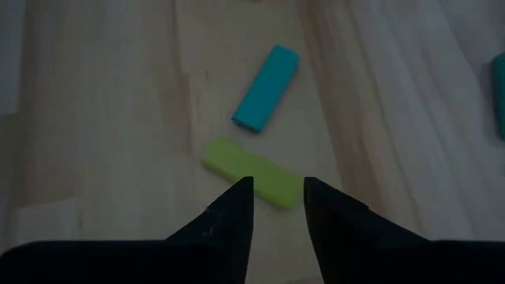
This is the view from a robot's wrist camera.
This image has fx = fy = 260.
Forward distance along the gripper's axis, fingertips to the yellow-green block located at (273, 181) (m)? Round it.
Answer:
Approximately 0.07 metres.
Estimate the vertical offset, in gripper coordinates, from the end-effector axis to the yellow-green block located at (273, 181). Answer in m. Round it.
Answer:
0.03 metres down.
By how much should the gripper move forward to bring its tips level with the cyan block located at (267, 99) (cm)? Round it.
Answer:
Approximately 11 centimetres.
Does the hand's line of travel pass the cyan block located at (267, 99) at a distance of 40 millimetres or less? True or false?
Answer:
True.
